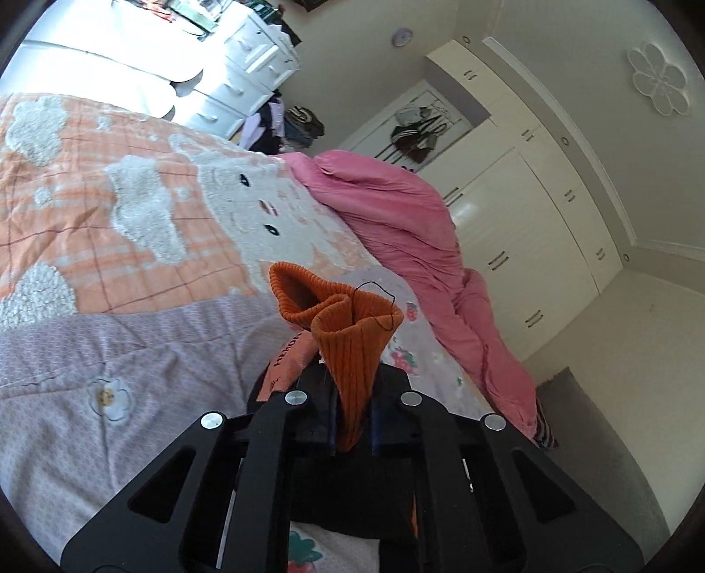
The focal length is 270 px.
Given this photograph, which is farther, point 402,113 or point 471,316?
point 402,113

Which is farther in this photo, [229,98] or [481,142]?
[481,142]

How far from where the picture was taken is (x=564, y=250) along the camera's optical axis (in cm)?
223.7

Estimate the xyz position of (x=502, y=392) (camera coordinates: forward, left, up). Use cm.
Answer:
(107.7, -71.9, -53.2)

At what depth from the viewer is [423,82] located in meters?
2.694

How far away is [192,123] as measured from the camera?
0.960 meters

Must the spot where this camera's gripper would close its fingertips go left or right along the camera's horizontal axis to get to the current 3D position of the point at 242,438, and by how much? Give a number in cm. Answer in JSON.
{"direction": "left", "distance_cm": 3.1}

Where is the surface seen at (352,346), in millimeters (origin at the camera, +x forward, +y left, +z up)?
(81, 0, -20)

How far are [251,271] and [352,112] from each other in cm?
288.5

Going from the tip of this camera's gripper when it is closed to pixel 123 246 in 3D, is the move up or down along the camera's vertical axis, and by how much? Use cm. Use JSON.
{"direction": "up", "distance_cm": 6.4}

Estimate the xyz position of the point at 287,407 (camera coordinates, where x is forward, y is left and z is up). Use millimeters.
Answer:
(71, 19, -37)

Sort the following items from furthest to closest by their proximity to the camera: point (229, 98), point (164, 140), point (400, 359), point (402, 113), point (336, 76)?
point (402, 113) → point (336, 76) → point (229, 98) → point (400, 359) → point (164, 140)

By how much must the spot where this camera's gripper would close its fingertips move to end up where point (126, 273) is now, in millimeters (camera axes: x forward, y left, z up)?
(28, 176, 40)

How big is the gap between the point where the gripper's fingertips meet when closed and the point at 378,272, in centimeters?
65.1

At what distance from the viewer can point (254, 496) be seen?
3.9 centimetres

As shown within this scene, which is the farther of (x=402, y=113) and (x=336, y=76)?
(x=402, y=113)

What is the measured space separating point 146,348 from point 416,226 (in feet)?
2.844

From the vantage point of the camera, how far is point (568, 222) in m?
2.168

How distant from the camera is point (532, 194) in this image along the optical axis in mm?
2227

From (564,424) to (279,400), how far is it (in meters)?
2.202

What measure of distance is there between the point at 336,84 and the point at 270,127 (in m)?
1.067

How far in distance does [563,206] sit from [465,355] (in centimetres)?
233.3

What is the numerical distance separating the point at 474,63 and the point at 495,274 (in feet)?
7.819

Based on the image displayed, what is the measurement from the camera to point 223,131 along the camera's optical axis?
118.1 cm

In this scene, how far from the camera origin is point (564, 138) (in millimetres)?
1887

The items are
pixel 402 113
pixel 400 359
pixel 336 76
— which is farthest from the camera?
pixel 402 113

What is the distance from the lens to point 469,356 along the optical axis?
3.505 ft
